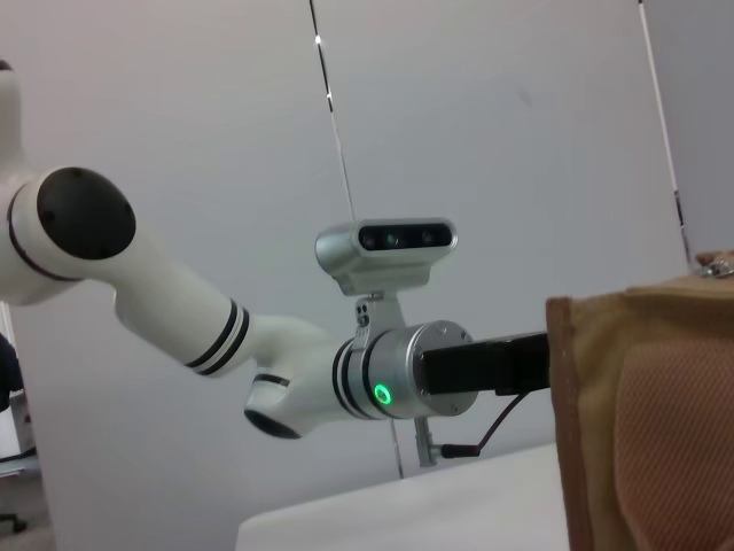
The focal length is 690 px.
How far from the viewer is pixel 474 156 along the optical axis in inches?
33.16

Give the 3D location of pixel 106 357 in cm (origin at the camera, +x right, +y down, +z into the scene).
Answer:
(-30.4, 9.1, 79.1)

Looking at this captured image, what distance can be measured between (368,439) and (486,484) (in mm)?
147

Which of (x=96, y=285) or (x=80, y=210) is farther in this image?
(x=96, y=285)

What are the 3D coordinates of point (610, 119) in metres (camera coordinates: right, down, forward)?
(0.290, -0.193, 0.860)

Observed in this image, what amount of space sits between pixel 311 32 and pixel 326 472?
1.695 ft

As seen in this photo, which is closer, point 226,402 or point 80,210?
point 80,210

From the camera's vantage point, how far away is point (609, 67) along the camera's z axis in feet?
2.821

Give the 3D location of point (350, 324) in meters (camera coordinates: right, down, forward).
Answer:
(-0.029, 0.056, 0.825)

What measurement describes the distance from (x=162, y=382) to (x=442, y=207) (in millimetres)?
386

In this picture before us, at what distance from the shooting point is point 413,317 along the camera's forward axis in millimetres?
834

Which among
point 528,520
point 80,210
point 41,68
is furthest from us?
point 41,68

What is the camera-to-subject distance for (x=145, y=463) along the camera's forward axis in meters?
0.795

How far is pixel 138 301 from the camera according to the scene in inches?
19.17

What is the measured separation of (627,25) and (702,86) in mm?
130

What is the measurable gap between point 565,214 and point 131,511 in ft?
2.024

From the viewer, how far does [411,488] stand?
79.7 centimetres

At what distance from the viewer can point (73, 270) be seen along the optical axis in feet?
1.471

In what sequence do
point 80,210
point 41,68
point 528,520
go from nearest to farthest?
point 80,210
point 528,520
point 41,68

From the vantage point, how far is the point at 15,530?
120.31 inches

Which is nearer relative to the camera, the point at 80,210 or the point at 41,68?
the point at 80,210

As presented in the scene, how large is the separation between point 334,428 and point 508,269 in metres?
0.284

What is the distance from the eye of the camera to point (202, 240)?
804 mm
